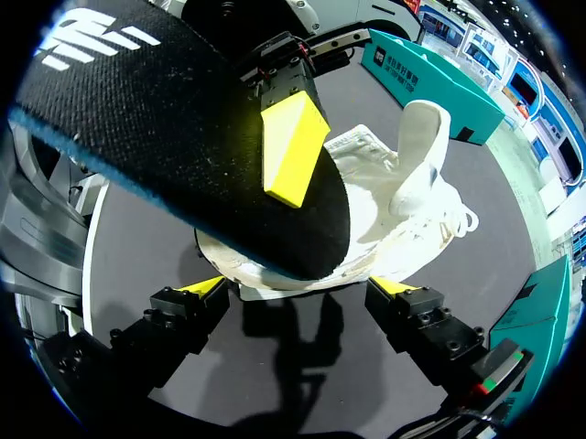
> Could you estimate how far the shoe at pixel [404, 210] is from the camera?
Its depth is about 9.5 cm.
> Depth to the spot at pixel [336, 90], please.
Around 36.2 cm.
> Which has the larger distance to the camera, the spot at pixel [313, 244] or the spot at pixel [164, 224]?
It would be the spot at pixel [164, 224].
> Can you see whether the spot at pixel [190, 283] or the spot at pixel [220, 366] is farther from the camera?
I'd go with the spot at pixel [190, 283].
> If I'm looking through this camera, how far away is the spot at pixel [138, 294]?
Estimated at 16.3 cm.
